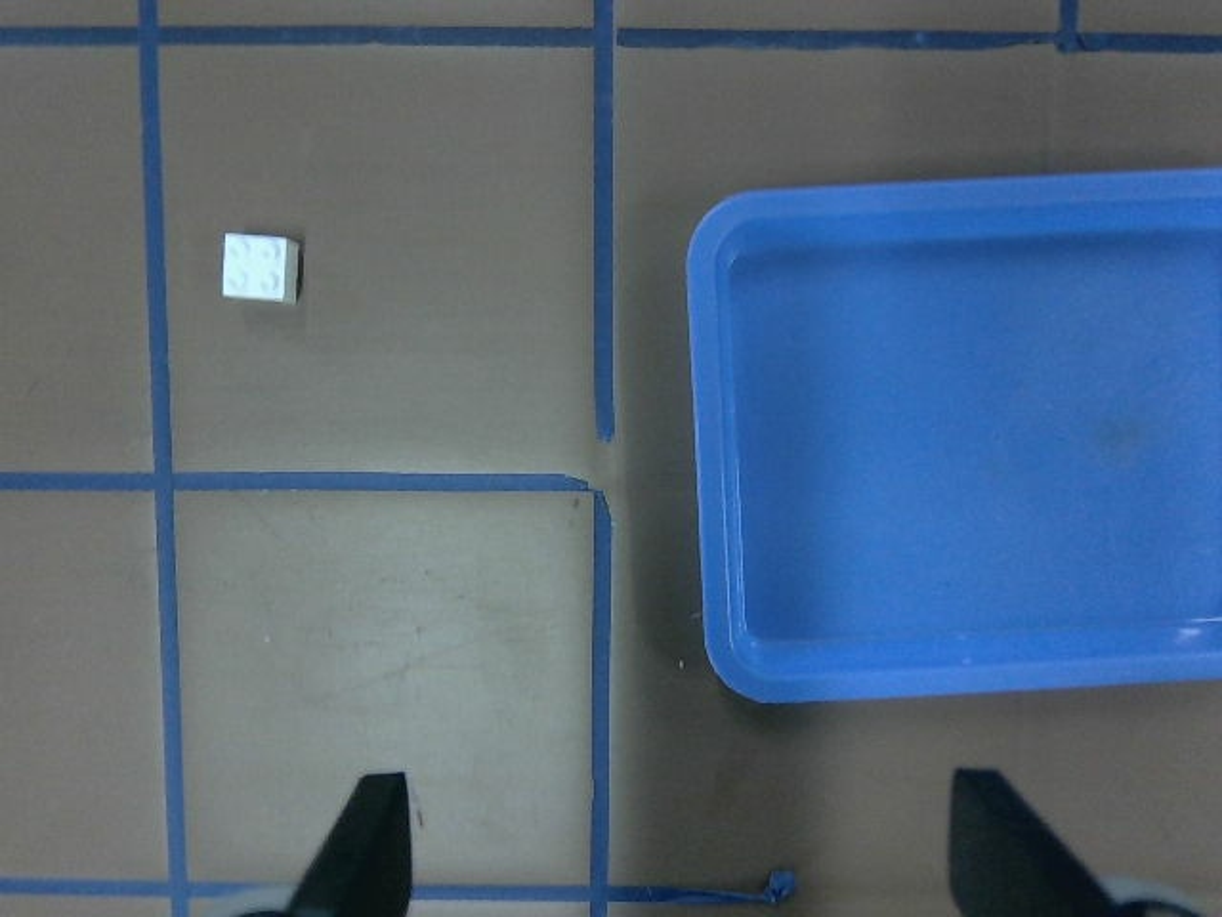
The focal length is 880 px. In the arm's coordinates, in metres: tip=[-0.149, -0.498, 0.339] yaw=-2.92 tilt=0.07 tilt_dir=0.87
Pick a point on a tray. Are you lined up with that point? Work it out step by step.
Tray: at (711, 478)
Going straight down, the gripper lands at: (670, 474)
Error right in the image ≈ 0.021 m
Error up in the image ≈ 0.005 m
Image right, in the arm's axes = (cos(yaw), sin(yaw)) = (cos(-2.92), sin(-2.92)) = (-0.976, -0.220)
Image up, in the arm's axes = (-sin(yaw), cos(yaw)) = (0.220, -0.976)
Move = error right × image right + error up × image up = 0.021 × (-0.976, -0.220) + 0.005 × (0.220, -0.976) = (-0.019, -0.009) m
New position = tip + move = (-0.149, -0.498) + (-0.019, -0.009) = (-0.168, -0.507) m
Length of the move = √((-0.019)² + (-0.009)²) = 0.021 m
Lined up (within 0.02 m)? 0.021 ≥ 0.02, so no
